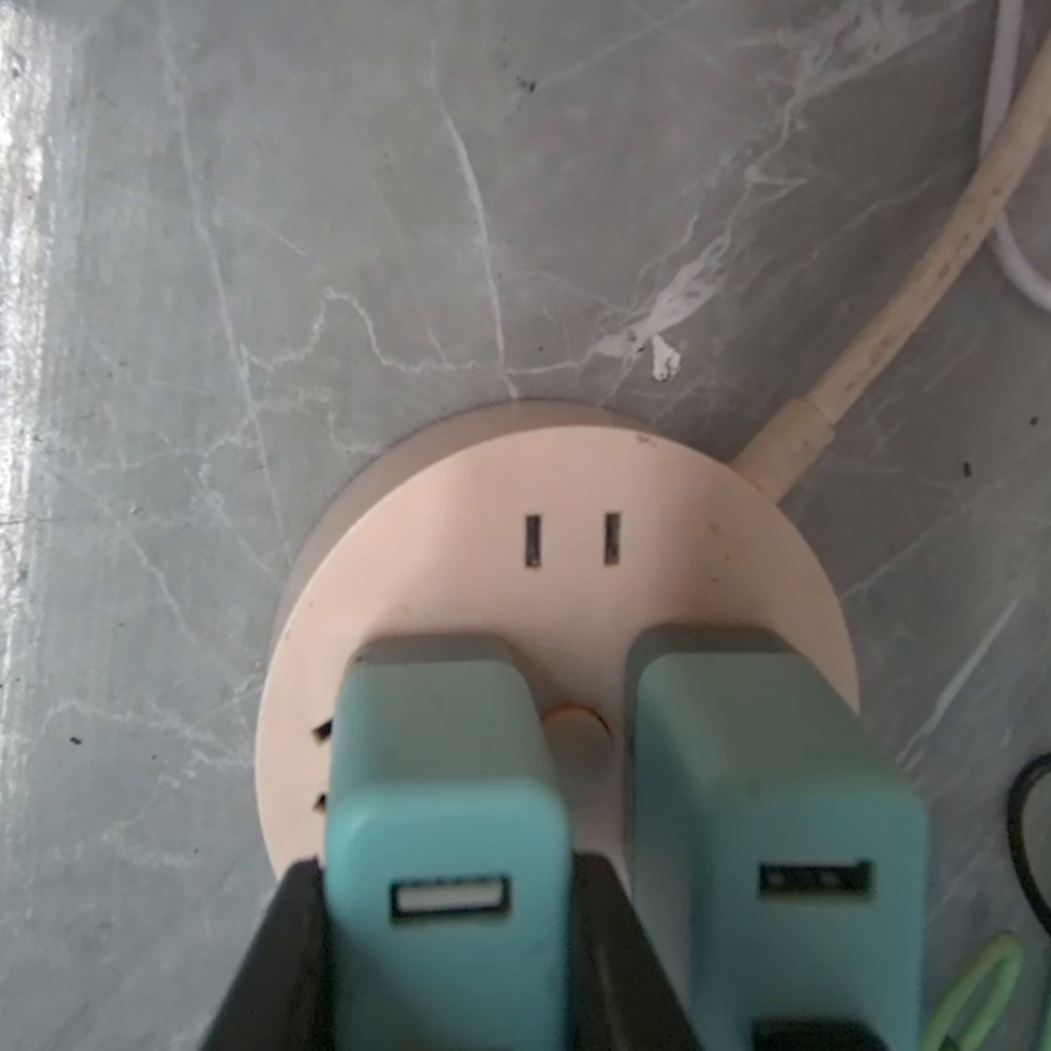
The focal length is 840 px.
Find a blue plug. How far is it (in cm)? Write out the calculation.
Position in the image: (444, 800)
Edges: (328, 910), (567, 896)
Span in the image = sqrt((567 - 328)^2 + (910 - 896)^2) = 239 px
Real span ≈ 2.4 cm
Distance from the camera = focal length * real span / span in the image = 840 * 2.4 / 239 = 8.4 cm
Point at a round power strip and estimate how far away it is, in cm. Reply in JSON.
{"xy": [580, 486], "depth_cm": 13.1}
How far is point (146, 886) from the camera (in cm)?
16.0
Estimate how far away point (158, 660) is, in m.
0.15
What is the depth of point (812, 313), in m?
0.16
